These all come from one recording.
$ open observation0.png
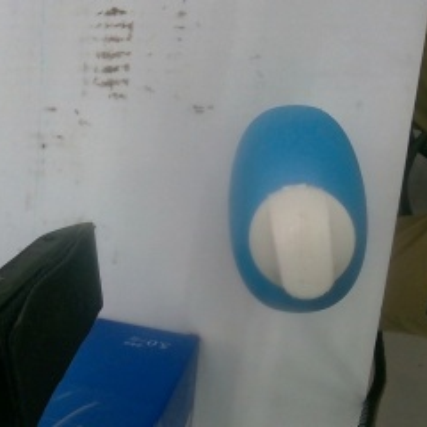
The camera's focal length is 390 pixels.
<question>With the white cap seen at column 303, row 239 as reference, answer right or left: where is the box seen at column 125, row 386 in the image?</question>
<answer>left</answer>
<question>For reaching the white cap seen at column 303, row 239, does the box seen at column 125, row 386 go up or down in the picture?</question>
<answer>up</answer>
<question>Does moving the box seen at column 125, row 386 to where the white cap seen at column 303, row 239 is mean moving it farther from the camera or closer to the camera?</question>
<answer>closer</answer>
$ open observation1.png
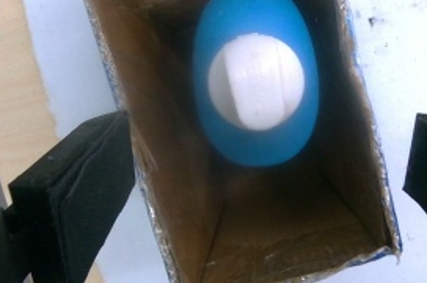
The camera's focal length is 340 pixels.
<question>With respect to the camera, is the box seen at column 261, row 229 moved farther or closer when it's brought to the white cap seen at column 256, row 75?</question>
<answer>closer</answer>
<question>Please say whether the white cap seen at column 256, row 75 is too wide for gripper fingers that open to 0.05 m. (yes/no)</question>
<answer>no</answer>
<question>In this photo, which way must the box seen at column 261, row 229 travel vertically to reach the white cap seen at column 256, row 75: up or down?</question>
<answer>up</answer>
